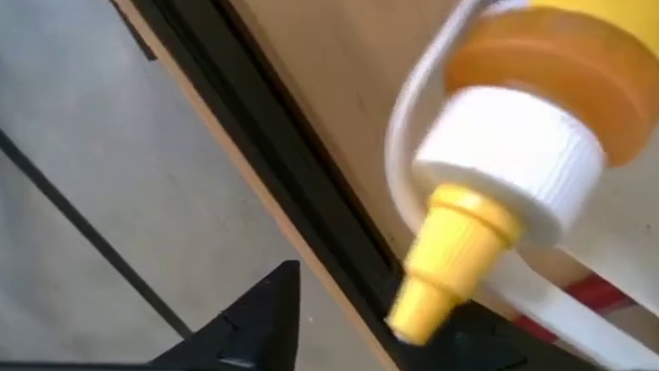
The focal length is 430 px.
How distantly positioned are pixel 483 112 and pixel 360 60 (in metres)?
0.085

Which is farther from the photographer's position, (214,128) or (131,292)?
(131,292)

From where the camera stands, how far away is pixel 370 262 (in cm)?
16.6

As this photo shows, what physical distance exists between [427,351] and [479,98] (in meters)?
0.046

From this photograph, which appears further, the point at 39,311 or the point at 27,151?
the point at 39,311

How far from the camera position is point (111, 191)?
126.4cm

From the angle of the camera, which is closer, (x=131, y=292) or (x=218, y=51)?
(x=218, y=51)

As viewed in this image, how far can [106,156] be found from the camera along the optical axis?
120.5 cm

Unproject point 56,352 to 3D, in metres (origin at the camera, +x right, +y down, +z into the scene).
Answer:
(-1.212, 0.743, 1.804)

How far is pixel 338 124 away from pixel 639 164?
0.097 meters

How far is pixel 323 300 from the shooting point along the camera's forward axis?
4.370ft

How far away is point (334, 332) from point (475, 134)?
141.1cm

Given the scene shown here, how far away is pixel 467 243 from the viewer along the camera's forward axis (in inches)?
2.63

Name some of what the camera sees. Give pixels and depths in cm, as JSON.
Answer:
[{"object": "small bottle", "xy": [547, 107], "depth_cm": 6.4}]

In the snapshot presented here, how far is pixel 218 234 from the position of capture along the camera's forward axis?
1.267m

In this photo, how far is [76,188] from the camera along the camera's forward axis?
1.287 m

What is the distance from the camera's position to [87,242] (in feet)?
4.595

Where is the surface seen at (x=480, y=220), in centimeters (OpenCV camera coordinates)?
(2.3, 0.5, 6.6)
